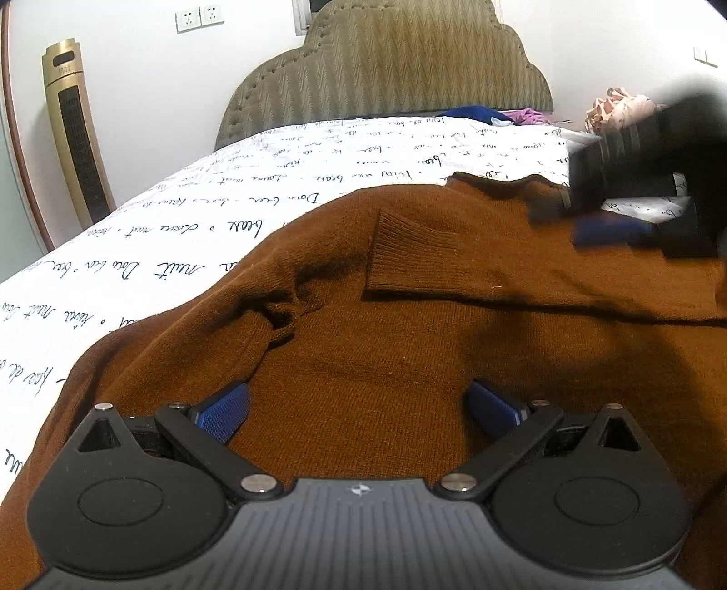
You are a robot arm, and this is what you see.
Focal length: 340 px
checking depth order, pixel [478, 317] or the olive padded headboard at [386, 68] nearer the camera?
Pixel [478, 317]

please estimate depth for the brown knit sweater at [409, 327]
17.8 cm

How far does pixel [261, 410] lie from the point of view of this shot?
14.0 cm

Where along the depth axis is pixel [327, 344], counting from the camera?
17.3 cm

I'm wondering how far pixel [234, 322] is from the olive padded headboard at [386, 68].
143.5 cm

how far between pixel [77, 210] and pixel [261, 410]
104.7 cm

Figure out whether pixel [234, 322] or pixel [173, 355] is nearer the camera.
Pixel [173, 355]

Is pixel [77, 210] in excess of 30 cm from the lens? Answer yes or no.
Yes

